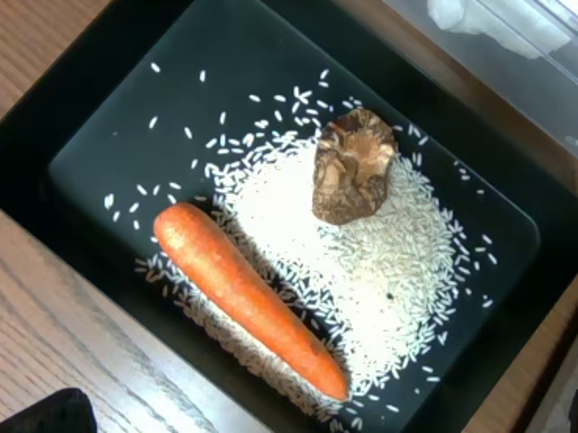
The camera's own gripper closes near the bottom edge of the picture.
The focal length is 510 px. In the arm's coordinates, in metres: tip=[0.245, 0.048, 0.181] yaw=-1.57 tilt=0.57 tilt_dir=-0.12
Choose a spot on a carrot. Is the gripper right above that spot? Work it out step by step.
Carrot: at (197, 246)
Spot straight below the gripper: (306, 332)
Error right in the picture ≈ -0.055 m
Error up in the picture ≈ 0.043 m
Picture right, in the arm's axes = (cos(yaw), sin(yaw)) = (cos(-1.57), sin(-1.57)) = (0.001, -1.000)
Picture up, in the arm's axes = (-sin(yaw), cos(yaw)) = (1.000, 0.001)
Move = error right * picture right + error up * picture up = -0.055 * (0.001, -1.000) + 0.043 * (1.000, 0.001) = (0.043, 0.055) m
Goal = tip + move = (0.245, 0.048) + (0.043, 0.055) = (0.288, 0.103) m
Length of the move = sqrt(0.043^2 + 0.055^2) = 0.070 m
Lined up (within 0.02 m)? 0.070 >= 0.02, so no
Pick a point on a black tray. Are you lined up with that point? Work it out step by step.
Black tray: at (72, 149)
Spot straight below the gripper: (306, 332)
Error right in the picture ≈ -0.132 m
Error up in the picture ≈ 0.099 m
Picture right, in the arm's axes = (cos(yaw), sin(yaw)) = (cos(-1.57), sin(-1.57)) = (0.001, -1.000)
Picture up, in the arm's axes = (-sin(yaw), cos(yaw)) = (1.000, 0.001)
Move = error right * picture right + error up * picture up = -0.132 * (0.001, -1.000) + 0.099 * (1.000, 0.001) = (0.099, 0.132) m
Goal = tip + move = (0.245, 0.048) + (0.099, 0.132) = (0.344, 0.180) m
Length of the move = sqrt(0.099^2 + 0.132^2) = 0.165 m
Lined up (within 0.02 m)? 0.165 >= 0.02, so no
